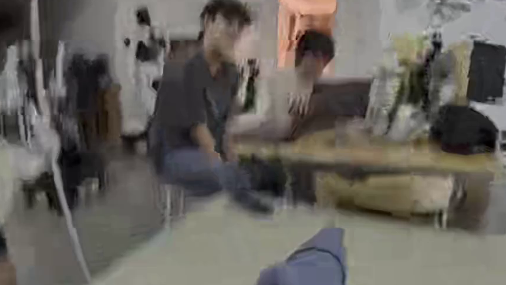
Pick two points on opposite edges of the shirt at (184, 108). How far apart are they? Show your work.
Real span ≈ 36.1 cm
Opposite edges: (156, 101), (228, 119)
Span in pixels = √((228 − 156)² + (119 − 101)²) = 74 px
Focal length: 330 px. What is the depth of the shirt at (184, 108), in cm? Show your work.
Depth = focal length × real span ÷ span in pixels = 330 × 36.1 ÷ 74 = 161.0 cm
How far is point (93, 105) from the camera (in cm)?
385.0
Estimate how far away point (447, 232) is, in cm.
103.8
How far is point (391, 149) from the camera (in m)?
1.32
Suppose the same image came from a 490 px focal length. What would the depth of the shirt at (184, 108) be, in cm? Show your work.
Depth = focal length × real span ÷ span in pixels = 490 × 36.1 ÷ 74 = 239.0 cm
